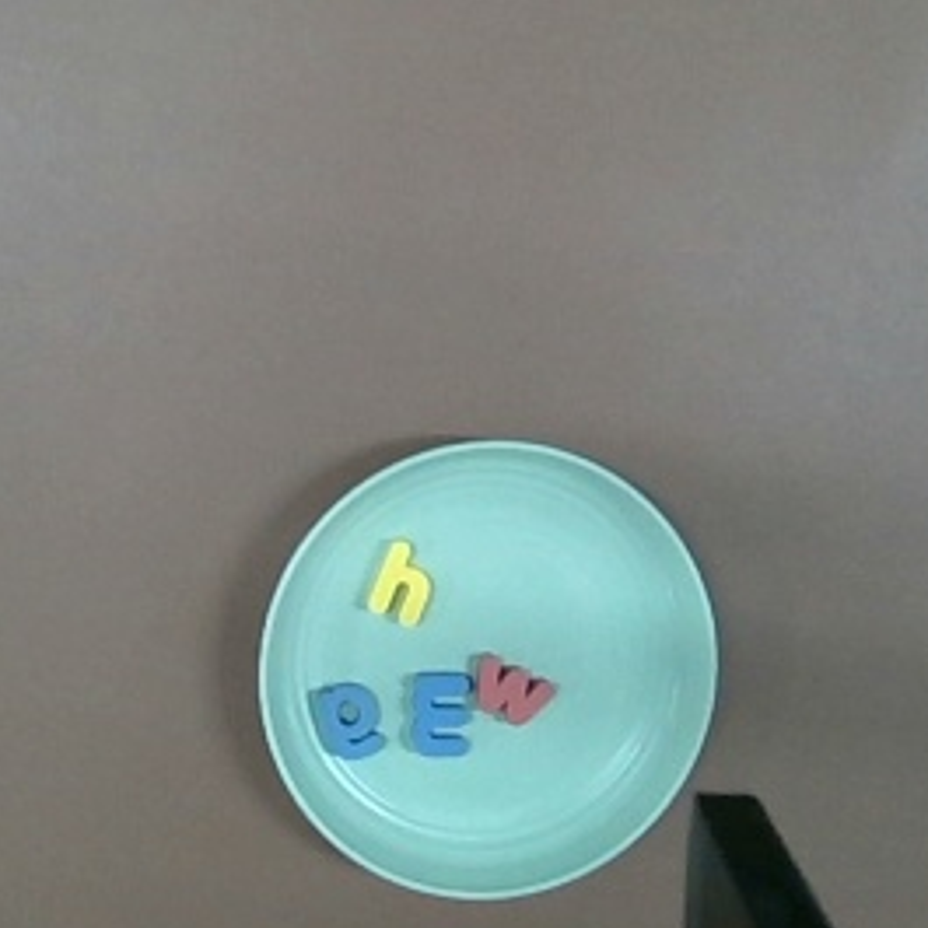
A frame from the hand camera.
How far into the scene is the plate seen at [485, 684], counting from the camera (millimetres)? Close to 597 mm.
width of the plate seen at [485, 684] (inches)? My estimate is 7.8 in.
